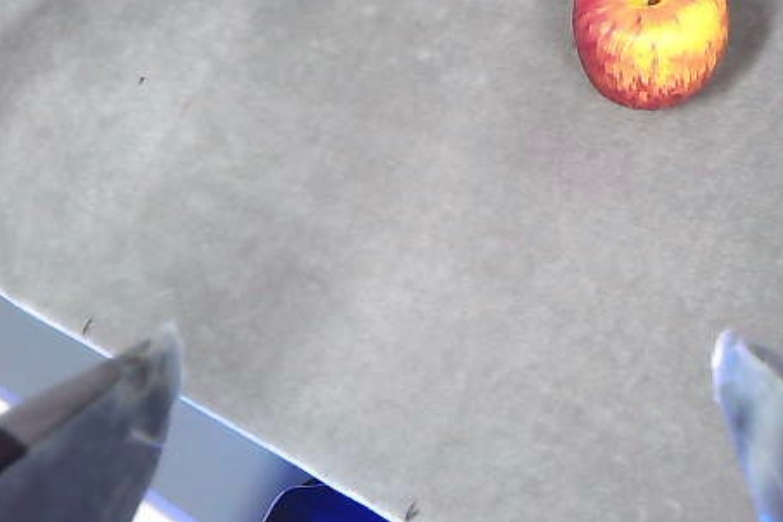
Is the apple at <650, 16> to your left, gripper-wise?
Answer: no
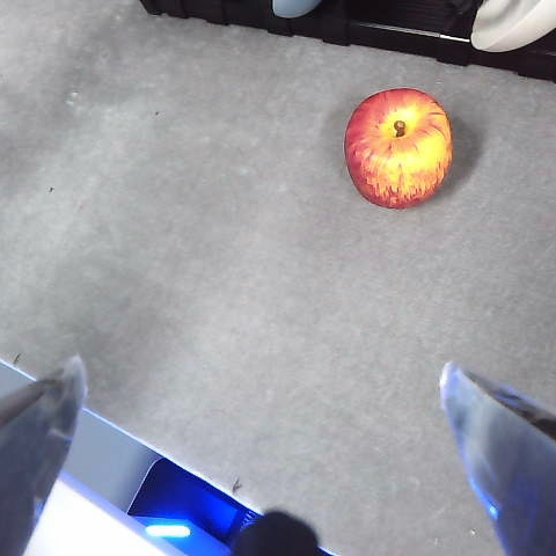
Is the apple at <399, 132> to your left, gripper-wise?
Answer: no
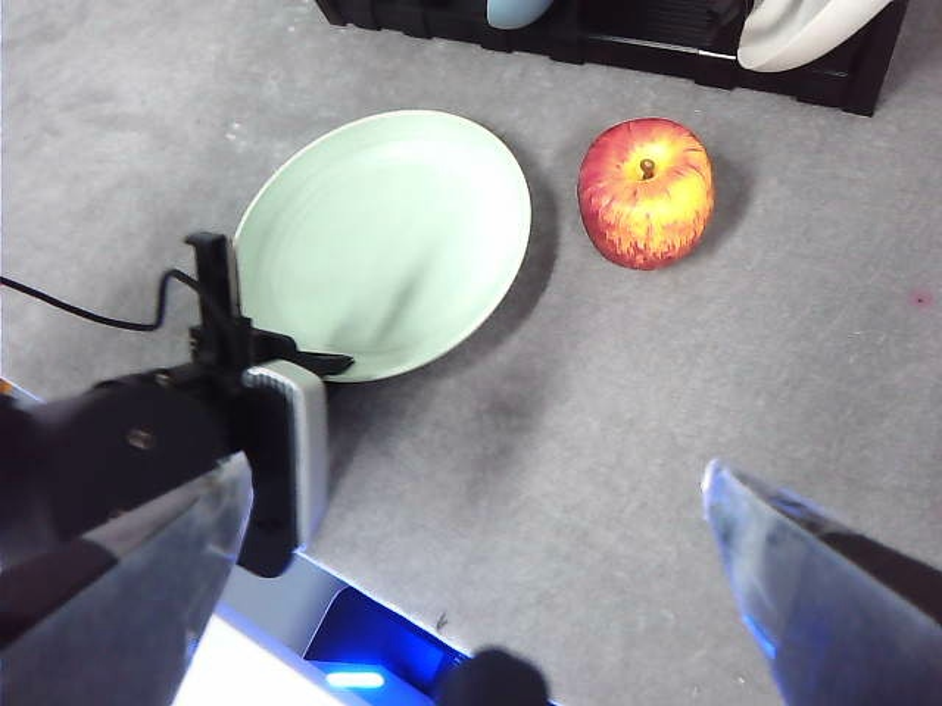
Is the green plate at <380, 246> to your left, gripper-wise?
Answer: yes
